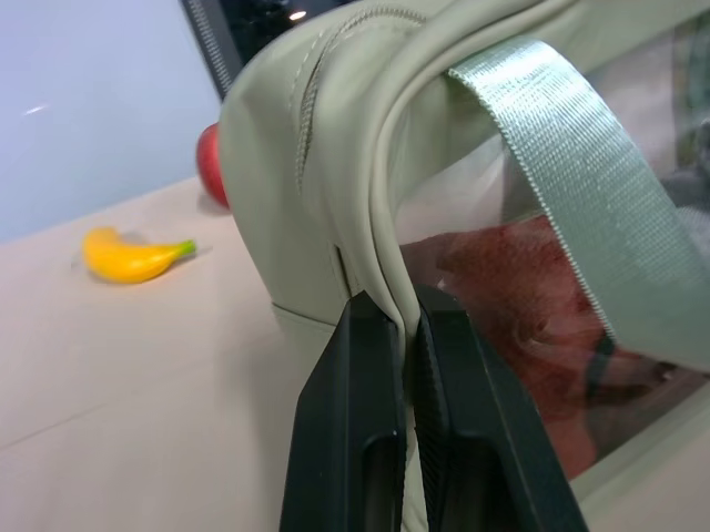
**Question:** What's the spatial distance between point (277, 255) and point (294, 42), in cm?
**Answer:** 5.5

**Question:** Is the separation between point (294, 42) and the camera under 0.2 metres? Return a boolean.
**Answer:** true

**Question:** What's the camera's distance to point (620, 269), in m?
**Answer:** 0.087

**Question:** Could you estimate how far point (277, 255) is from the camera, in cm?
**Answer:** 12.6

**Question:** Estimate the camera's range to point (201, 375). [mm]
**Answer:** 249

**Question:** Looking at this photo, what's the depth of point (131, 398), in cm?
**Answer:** 24.7

